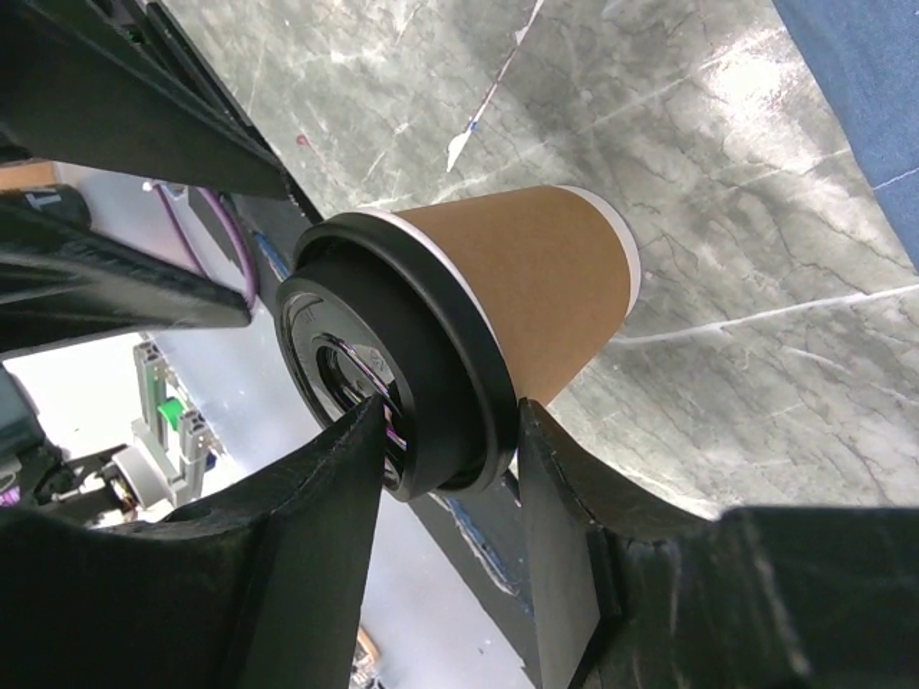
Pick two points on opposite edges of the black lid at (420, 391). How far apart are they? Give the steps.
Real size: about 8.3 cm
Edge pixels: (301, 242), (491, 480)
Apparent size = sqrt((491 - 301)^2 + (480 - 242)^2) = 305 px
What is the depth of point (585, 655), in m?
0.067
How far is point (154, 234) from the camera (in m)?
0.571
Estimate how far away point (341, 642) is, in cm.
10.0
